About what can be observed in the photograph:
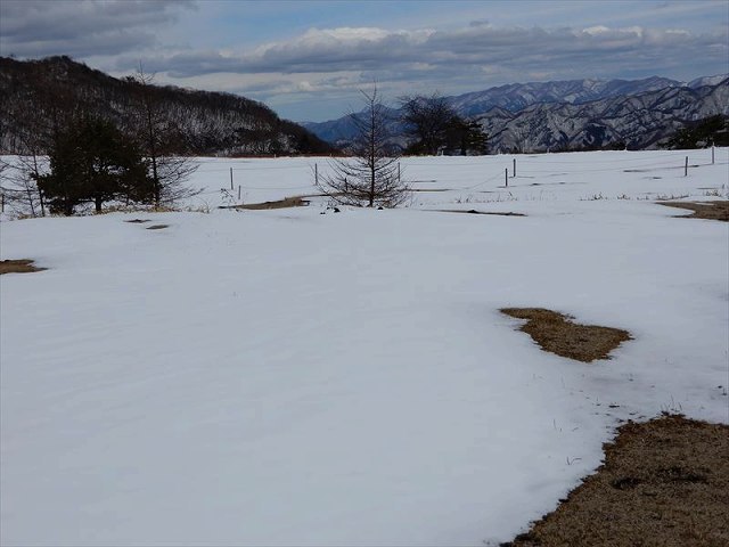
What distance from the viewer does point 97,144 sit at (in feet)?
83.4

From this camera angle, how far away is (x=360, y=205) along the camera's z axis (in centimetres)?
2416

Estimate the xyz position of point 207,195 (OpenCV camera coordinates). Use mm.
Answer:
(-8676, -4322, 36531)

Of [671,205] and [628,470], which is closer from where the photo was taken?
[628,470]

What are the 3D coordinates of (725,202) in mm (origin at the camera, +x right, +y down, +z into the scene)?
(11104, -2193, 20312)

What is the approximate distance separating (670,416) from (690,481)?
1363mm

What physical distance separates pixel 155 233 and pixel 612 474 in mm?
14147

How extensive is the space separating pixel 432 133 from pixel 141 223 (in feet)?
196

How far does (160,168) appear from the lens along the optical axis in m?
30.1

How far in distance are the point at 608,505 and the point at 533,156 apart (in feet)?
158

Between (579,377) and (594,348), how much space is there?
3.49 feet

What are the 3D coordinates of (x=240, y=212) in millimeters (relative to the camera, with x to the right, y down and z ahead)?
(-3684, -1816, 19656)

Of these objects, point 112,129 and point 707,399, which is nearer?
point 707,399

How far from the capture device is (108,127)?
25.9m

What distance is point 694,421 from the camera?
615 cm

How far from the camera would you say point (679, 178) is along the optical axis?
31.7 metres

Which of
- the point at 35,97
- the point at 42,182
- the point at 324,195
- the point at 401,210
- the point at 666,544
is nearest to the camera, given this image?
the point at 666,544

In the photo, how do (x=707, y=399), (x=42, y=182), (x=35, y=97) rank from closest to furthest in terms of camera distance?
1. (x=707, y=399)
2. (x=42, y=182)
3. (x=35, y=97)

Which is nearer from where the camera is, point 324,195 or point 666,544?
point 666,544

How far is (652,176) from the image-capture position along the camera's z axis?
33812 mm

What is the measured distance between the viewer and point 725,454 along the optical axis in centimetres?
543

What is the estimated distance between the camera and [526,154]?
178 feet

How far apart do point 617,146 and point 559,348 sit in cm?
6706
